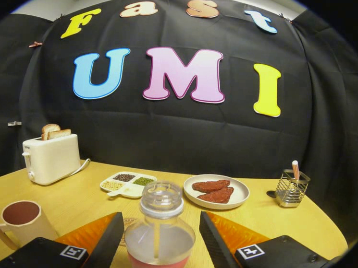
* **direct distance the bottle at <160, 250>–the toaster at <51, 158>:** 0.49 m
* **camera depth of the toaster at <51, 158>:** 0.38 m
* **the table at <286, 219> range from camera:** 0.29 m
